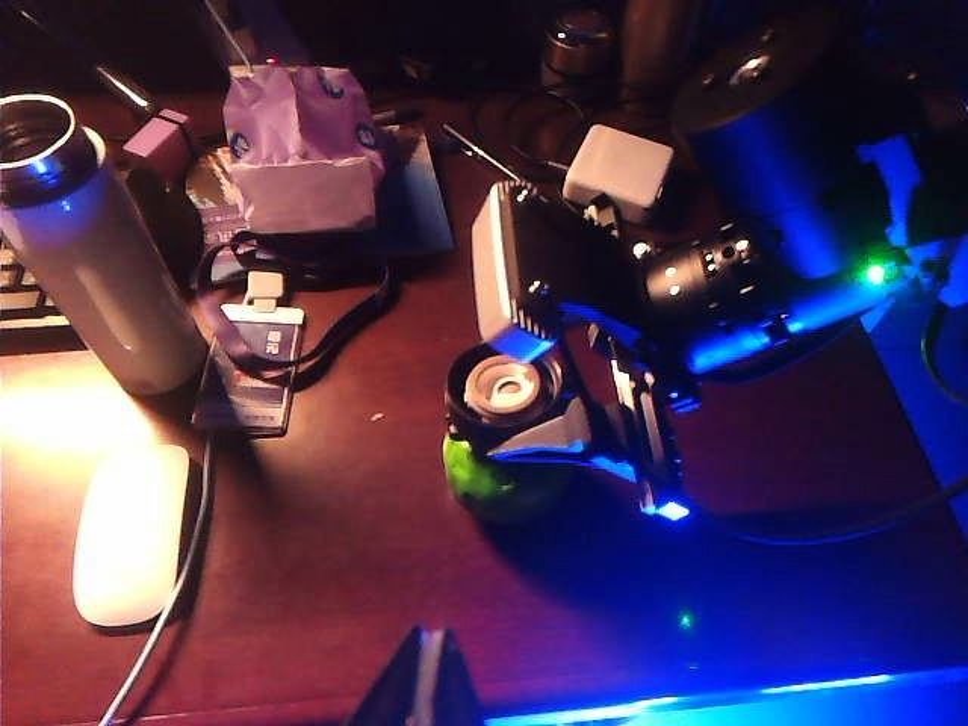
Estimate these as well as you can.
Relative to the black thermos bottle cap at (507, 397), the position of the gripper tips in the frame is lower.
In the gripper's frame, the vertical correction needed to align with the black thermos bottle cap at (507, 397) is 11.3 cm down.
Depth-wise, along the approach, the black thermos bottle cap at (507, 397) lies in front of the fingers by 24.7 cm.
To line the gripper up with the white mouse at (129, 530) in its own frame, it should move 21.4 cm to the left and 20.9 cm down.
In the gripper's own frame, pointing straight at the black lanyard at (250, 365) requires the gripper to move down.
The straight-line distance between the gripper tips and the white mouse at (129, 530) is 38.9 cm.
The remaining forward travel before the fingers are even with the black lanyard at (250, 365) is 36.4 cm.
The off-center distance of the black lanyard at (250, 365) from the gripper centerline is 17.1 cm to the left.
